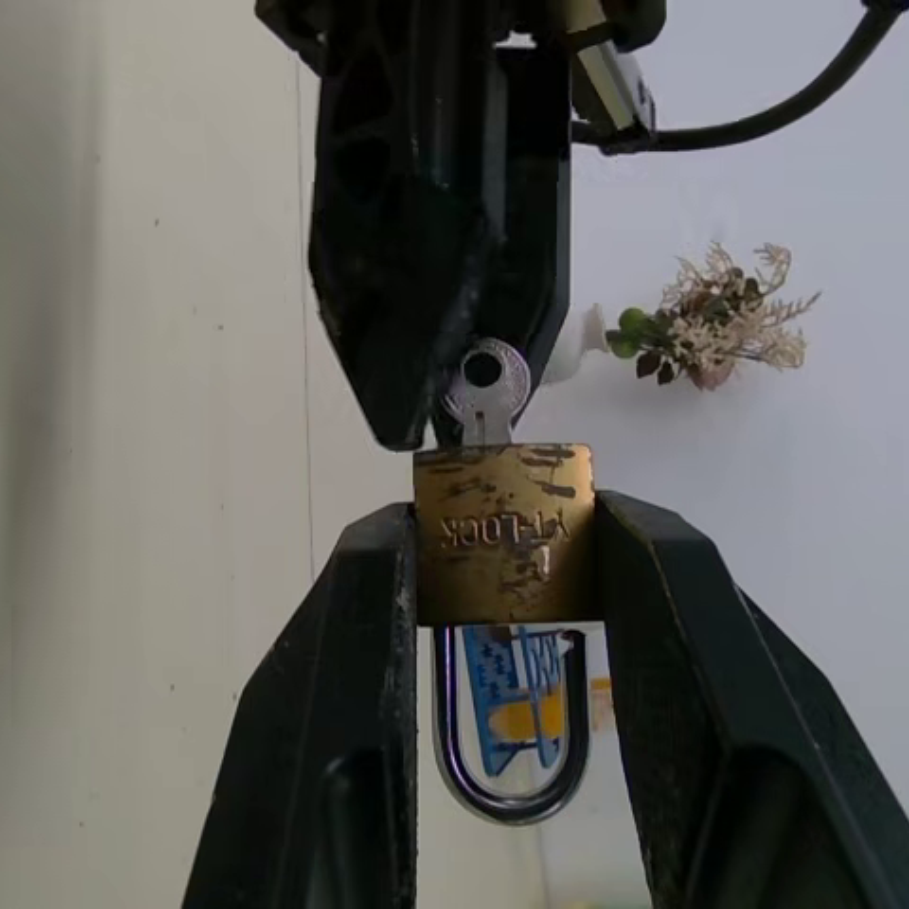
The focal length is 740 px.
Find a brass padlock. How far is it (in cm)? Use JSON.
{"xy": [506, 533], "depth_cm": 9.5}
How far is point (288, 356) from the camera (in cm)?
35.5
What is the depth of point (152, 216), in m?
0.267
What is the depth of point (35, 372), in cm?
20.1
